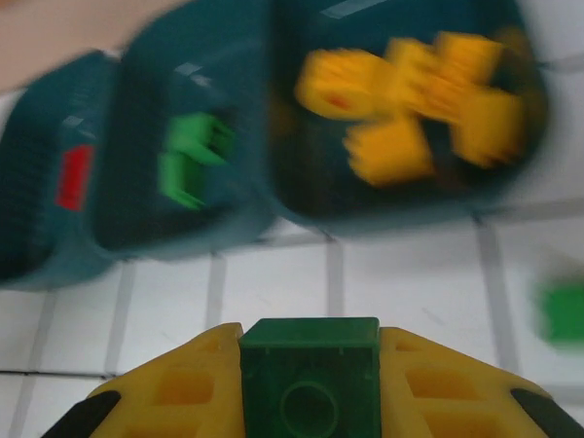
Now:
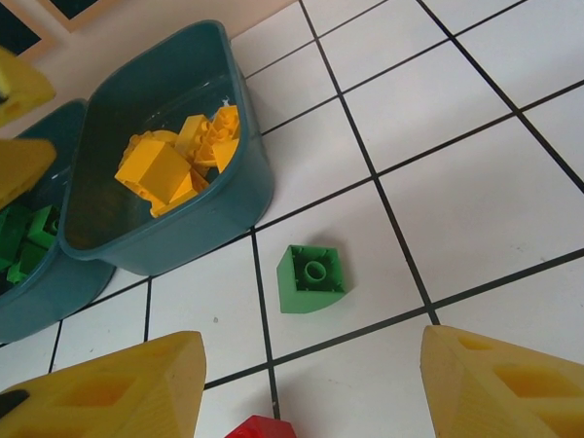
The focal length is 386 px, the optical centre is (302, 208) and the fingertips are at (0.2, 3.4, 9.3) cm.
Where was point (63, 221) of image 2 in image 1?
[264, 159]
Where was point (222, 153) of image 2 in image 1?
[473, 117]
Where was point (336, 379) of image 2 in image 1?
out of view
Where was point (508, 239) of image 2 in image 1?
out of view
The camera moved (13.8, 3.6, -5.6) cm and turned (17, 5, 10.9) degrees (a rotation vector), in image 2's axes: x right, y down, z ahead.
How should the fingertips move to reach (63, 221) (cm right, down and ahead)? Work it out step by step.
Match in image 1: (264, 159)
Lens distortion: small
With the camera's turn undone = (264, 159) rotated by (-17, -5, -10.9) degrees = (231, 286)
Disparity in x = 231 - 63 = 168 px
Pixels from centre = 231 - 302 = -71 px
Depth = (focal length * move right - pixels from centre * move ahead) / disparity = (386 * 13.8 - (-71) * (-5.6)) / 168 = (5326.8 - 397.6) / 168 = 4929.2 / 168 = 29.3 cm
Right of the camera: about -18.3 cm
Down from the camera: about 1.0 cm
Offset = (right, down, depth) - fingertips = (-18.3, 1.0, 29.3) - (0.2, 3.4, 9.3) = (-18.5, -2.4, 20.0) cm
Would closing now pinch that exact spot? no
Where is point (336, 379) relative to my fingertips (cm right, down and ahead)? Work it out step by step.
Match in image 1: out of view, so can't triangulate
Estimated depth: about 21.0 cm
Right of the camera = (x - centre x) * depth / focal length = (336 - 302) * 21.0 / 386 = 1.8 cm
Down from the camera = (y - centre y) * depth / focal length = (379 - 208) * 21.0 / 386 = 9.3 cm
Offset = (right, down, depth) - fingertips = (1.8, 9.3, 21.0) - (0.2, 3.4, 9.3) = (1.6, 5.9, 11.7) cm
Would closing now pinch that exact spot? no
